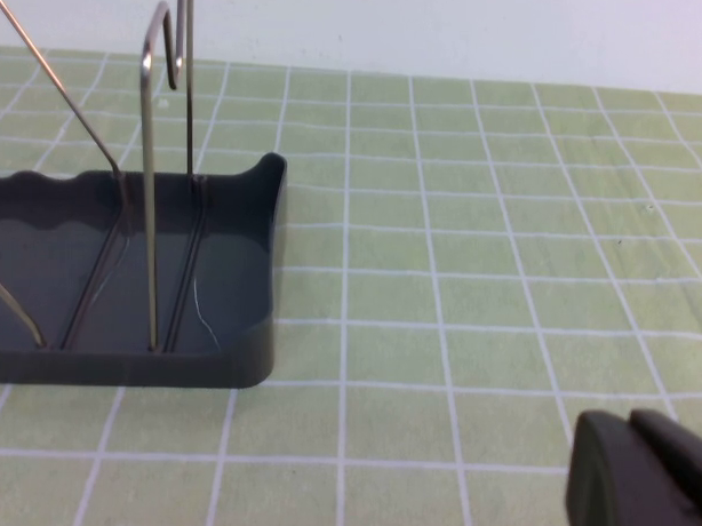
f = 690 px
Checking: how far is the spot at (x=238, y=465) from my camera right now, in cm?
34.2 cm

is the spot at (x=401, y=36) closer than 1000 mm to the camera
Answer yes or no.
yes

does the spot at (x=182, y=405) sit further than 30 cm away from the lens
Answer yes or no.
yes

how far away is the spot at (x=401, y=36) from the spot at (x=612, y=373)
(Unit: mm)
389 mm

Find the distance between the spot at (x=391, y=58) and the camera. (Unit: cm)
67.4 cm

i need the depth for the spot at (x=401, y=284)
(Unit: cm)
45.3 cm

